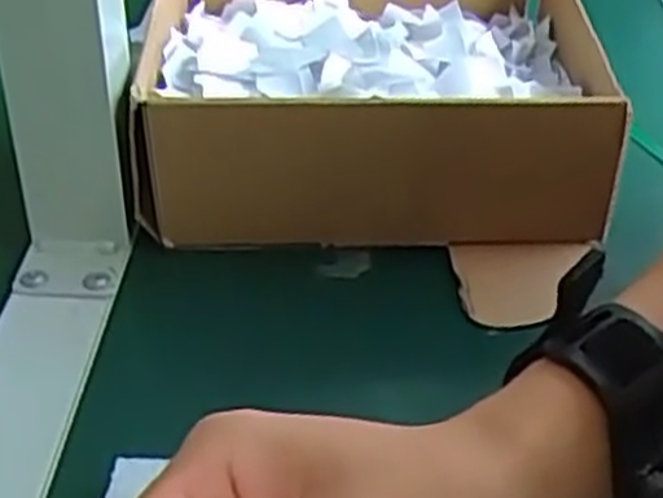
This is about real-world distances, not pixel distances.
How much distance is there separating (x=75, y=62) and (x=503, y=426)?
8.60 inches

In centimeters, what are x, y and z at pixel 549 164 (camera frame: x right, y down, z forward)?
(9.0, -3.5, 41.9)

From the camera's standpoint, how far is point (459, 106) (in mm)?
397

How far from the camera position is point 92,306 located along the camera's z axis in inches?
16.23

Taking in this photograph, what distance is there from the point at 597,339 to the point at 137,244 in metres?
0.21

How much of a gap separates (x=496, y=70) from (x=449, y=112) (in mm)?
88

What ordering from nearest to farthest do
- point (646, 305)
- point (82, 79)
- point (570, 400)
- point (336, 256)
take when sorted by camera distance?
point (570, 400)
point (646, 305)
point (82, 79)
point (336, 256)

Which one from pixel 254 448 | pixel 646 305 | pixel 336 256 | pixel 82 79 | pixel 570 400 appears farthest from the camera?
pixel 336 256

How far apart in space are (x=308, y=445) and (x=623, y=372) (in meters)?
0.10

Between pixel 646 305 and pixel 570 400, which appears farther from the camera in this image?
pixel 646 305

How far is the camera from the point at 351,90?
41.9 centimetres

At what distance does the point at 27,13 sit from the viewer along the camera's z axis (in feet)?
1.26

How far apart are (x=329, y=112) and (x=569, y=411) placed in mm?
165

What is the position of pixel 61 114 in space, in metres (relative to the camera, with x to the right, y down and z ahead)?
(-0.105, -0.052, 0.409)

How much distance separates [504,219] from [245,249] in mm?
111

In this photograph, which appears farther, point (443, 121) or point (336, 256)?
point (336, 256)

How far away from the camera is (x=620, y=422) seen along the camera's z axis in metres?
0.30

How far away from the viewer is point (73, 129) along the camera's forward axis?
1.353 feet

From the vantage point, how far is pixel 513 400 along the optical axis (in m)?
0.29

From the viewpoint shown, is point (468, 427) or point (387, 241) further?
point (387, 241)

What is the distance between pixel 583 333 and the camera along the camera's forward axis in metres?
0.31

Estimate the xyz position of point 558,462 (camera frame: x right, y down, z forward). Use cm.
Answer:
(6.3, 5.9, 27.9)

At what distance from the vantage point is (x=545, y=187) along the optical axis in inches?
16.80
